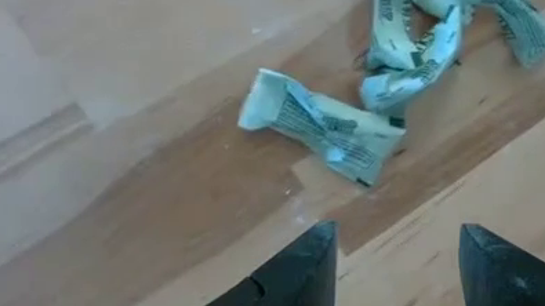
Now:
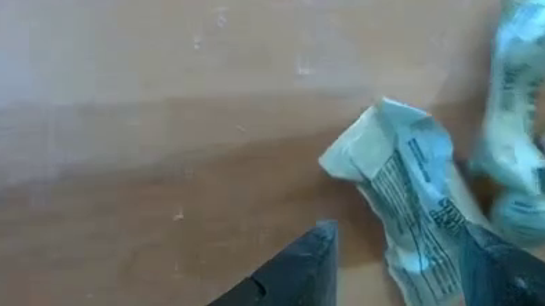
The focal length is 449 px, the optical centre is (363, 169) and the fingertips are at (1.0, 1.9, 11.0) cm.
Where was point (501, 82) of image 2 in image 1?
[380, 0]
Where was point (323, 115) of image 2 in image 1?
[267, 62]
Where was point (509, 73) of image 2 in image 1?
out of view
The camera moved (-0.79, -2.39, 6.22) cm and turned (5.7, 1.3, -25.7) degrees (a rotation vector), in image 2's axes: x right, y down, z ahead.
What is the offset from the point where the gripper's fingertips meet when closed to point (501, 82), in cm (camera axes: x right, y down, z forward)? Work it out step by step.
In image 1: (380, 0)
Lens distortion: small
With the camera's turn undone = (380, 0) rotated by (-5.7, -1.3, 25.7) degrees = (429, 69)
Parallax in x = 429 - 501 = -72 px
Pixels from centre = 429 - 363 = 66 px
Depth = (focal length * move right - pixels from centre * move ahead) / parallax = (449 * (-0.79) - 66 * 6.22) / (-72) = (-354.71 - 410.52) / (-72) = -765.23 / (-72) = 10.6 cm
Right of the camera = (x - centre x) * depth / focal length = (501 - 363) * 10.6 / 449 = 3.3 cm
Down from the camera = (y - centre y) * depth / focal length = (82 - 169) * 10.6 / 449 = -2.1 cm
From the fingertips = (right, down, depth) - fingertips = (3.3, -2.1, 10.6) - (1.0, 1.9, 11.0) = (2.3, -4.0, -0.4) cm
Would closing now pinch that exact spot? no
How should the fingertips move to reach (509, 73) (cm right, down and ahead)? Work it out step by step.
In image 1: out of view, so can't triangulate
Estimated depth ≈ 10.4 cm
Right of the camera = (x - centre x) * depth / focal length = (509 - 363) * 10.4 / 449 = 3.4 cm
Down from the camera = (y - centre y) * depth / focal length = (73 - 169) * 10.4 / 449 = -2.2 cm
From the fingertips = (right, down, depth) - fingertips = (3.4, -2.2, 10.4) - (1.0, 1.9, 11.0) = (2.4, -4.1, -0.6) cm
Would closing now pinch that exact spot? no
